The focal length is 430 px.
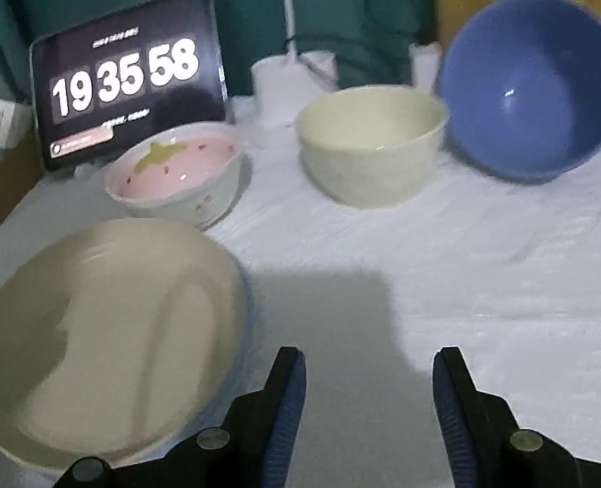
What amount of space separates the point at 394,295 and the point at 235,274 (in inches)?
3.95

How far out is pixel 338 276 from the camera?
28.9cm

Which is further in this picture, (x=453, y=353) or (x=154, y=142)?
(x=154, y=142)

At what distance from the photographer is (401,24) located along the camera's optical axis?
44.4cm

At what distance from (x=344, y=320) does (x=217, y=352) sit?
79 millimetres

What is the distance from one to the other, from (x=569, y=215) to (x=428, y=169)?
0.119 metres

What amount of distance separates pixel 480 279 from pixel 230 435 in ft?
0.730

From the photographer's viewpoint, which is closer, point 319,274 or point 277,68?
point 319,274

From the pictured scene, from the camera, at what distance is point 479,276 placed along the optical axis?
0.264 meters

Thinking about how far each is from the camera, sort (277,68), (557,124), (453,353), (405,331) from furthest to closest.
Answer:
(277,68) → (557,124) → (405,331) → (453,353)

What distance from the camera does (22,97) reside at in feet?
1.703

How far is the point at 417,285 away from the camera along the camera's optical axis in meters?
0.269

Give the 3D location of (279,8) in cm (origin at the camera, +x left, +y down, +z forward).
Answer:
(3.3, -26.7, 44.1)

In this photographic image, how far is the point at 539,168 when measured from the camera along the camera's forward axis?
315 mm

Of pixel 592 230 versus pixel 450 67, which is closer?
pixel 592 230

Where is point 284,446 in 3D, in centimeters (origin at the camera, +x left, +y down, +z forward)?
(0.5, 4.5, 8.9)

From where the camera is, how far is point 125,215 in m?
0.395

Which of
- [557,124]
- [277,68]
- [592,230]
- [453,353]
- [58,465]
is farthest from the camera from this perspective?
[277,68]

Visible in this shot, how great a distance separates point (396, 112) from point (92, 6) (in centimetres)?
44.8

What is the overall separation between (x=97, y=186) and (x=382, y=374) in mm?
384

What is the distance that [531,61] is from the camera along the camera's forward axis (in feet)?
1.149

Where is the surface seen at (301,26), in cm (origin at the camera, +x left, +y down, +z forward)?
(0.6, -24.6, 44.6)

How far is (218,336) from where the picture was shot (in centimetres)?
25.6
